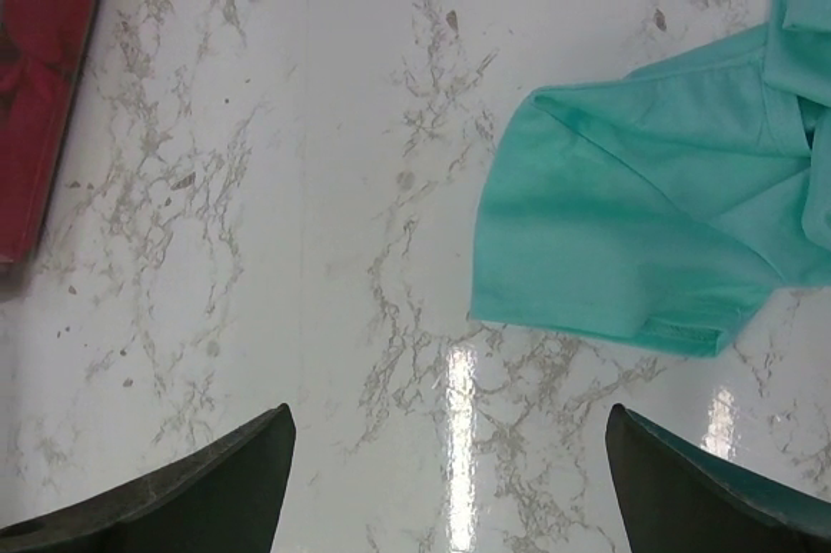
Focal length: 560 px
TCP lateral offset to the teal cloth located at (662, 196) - 4.6 inches right
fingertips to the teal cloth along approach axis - 7.0 inches
